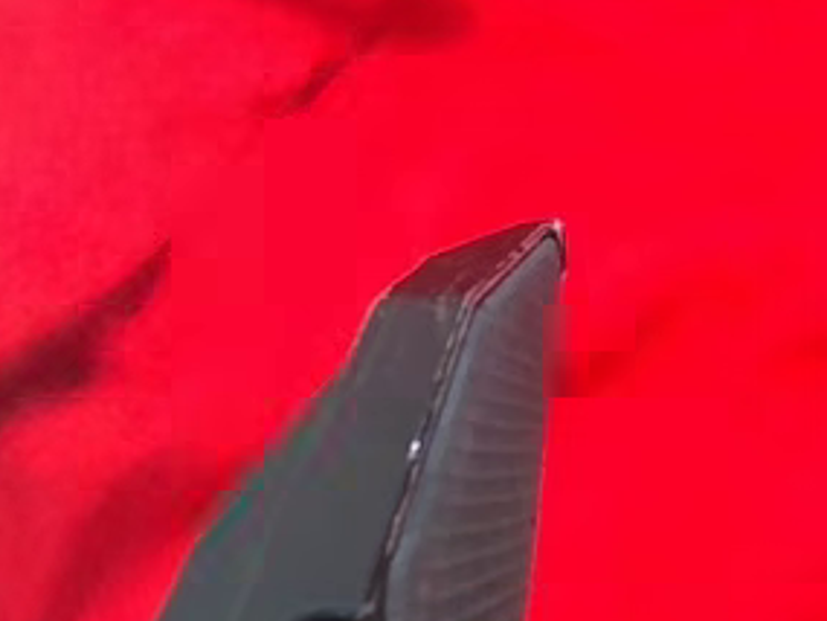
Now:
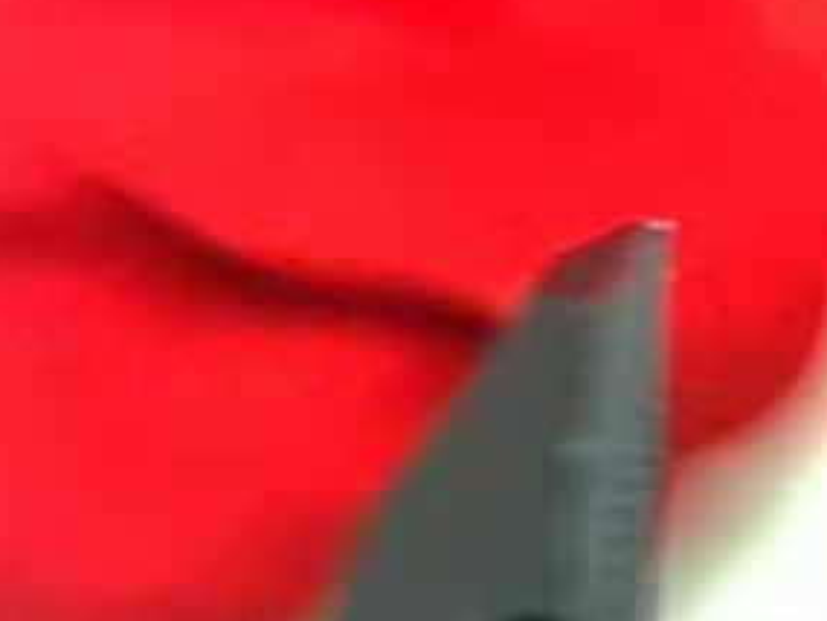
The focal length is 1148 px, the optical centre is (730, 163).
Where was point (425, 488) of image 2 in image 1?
on the gripper
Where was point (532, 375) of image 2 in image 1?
on the gripper
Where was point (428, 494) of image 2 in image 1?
on the gripper
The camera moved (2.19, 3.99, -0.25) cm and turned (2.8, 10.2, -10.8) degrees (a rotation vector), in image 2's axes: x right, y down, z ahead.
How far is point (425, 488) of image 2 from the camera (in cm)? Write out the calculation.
In image 1: it moves with the camera, so can't triangulate
Depth: about 6.4 cm
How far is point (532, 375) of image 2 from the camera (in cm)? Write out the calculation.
In image 1: it moves with the camera, so can't triangulate
Depth: about 7.2 cm
